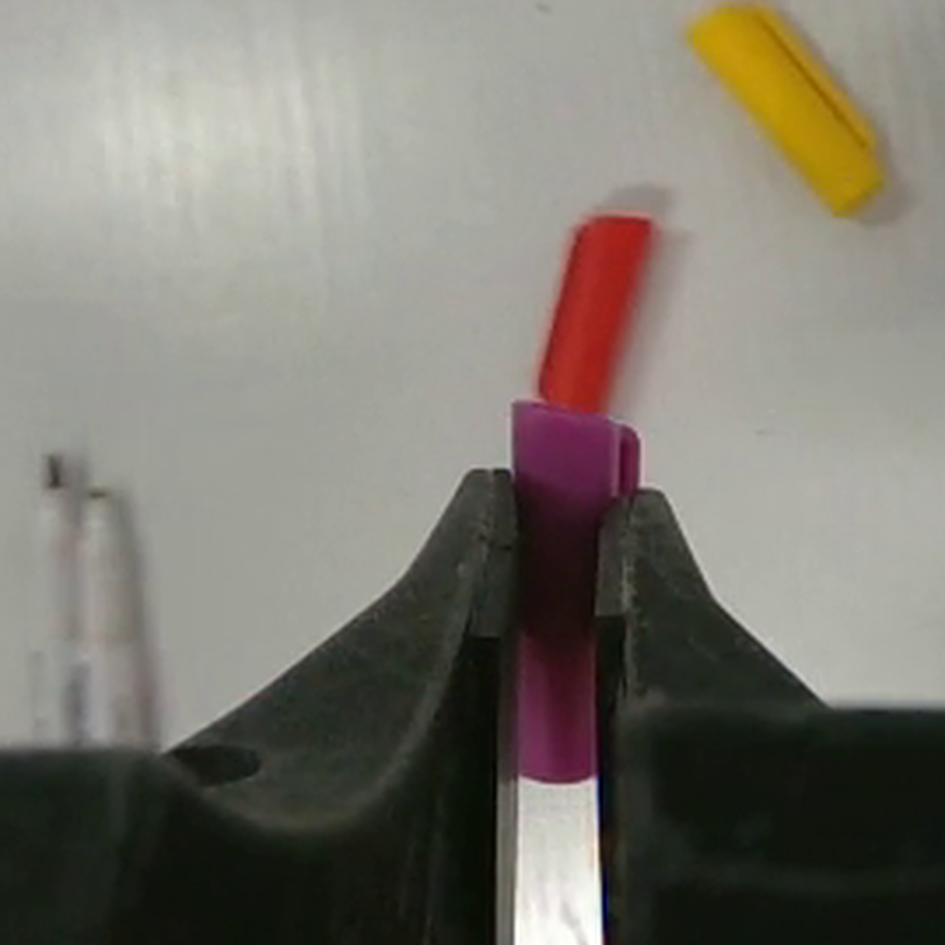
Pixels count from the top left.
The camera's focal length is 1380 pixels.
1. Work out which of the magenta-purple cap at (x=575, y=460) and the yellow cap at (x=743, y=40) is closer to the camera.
The magenta-purple cap.
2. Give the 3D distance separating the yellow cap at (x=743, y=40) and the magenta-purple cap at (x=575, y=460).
112 mm.
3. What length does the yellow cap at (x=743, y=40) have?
41 mm.
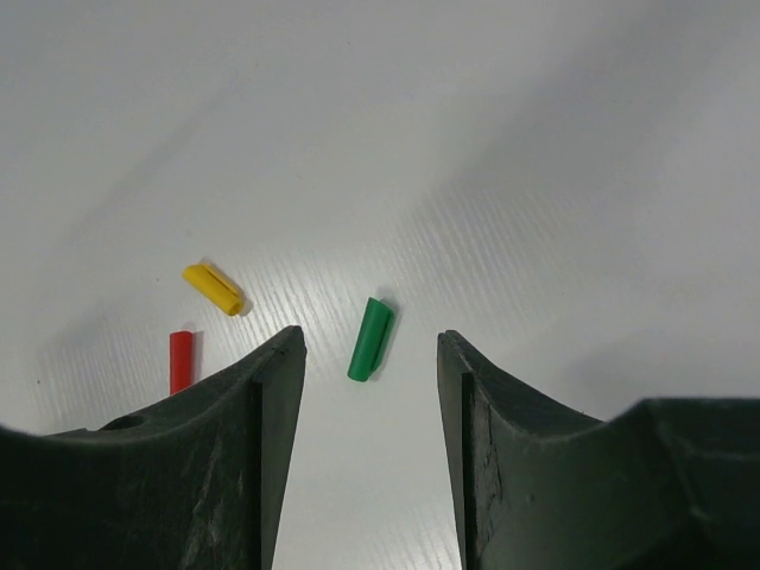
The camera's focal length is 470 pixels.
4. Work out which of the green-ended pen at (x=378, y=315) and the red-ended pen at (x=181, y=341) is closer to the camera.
The green-ended pen.
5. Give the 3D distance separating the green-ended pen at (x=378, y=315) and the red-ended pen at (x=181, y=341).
126 mm.
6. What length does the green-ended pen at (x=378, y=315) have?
41 mm.
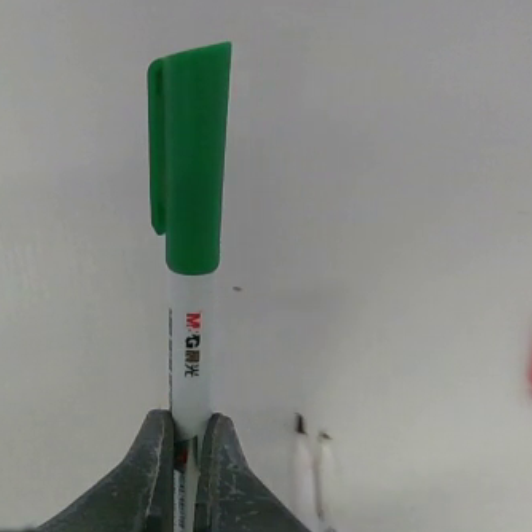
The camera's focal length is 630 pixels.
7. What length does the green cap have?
39 mm.
